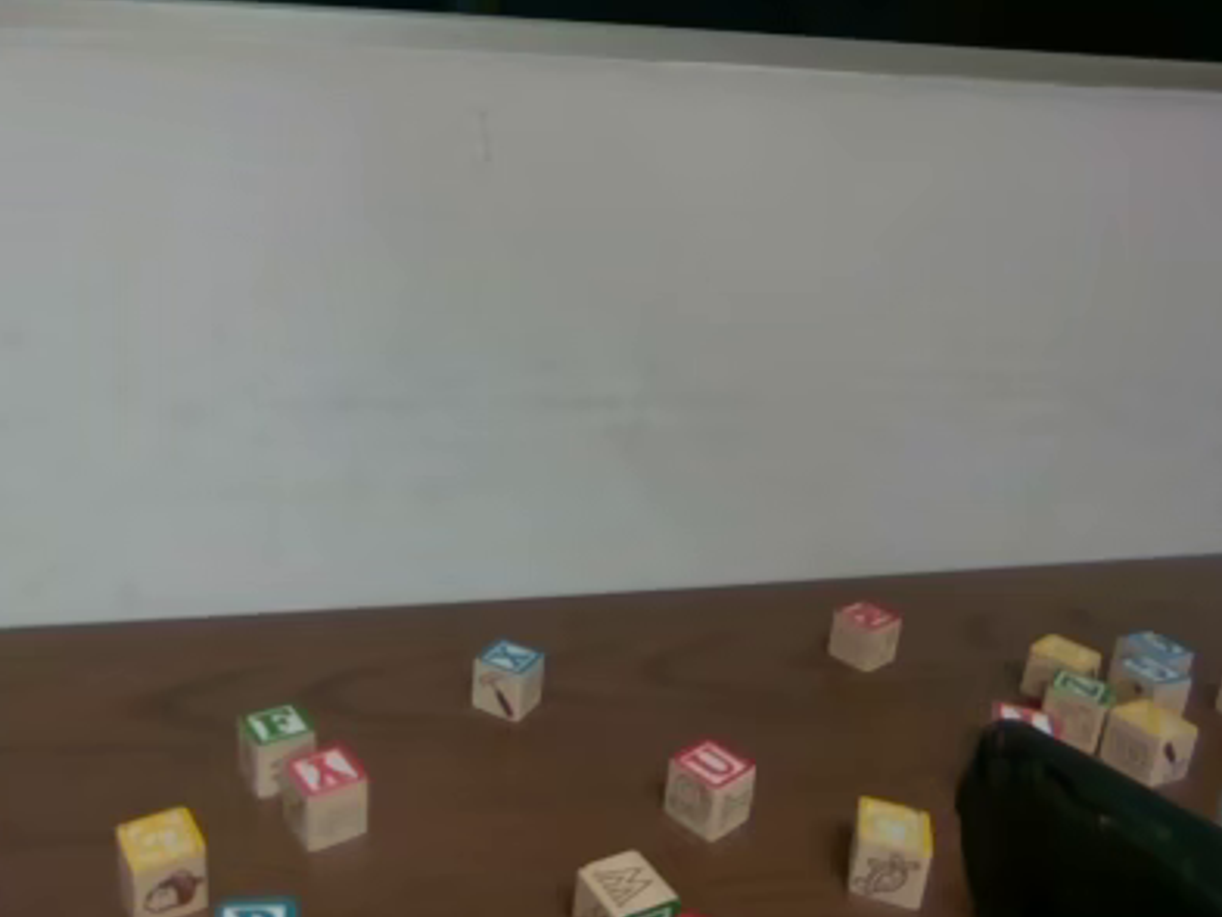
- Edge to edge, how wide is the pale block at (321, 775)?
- 3.8 centimeters.
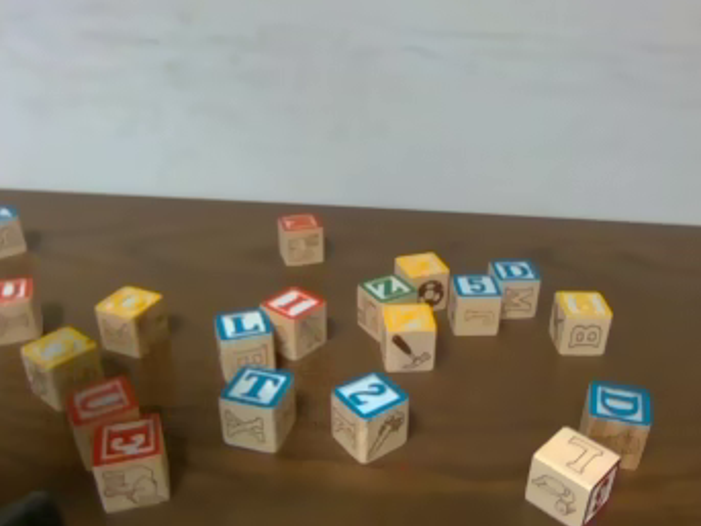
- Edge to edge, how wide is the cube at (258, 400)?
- 3.7 centimeters.
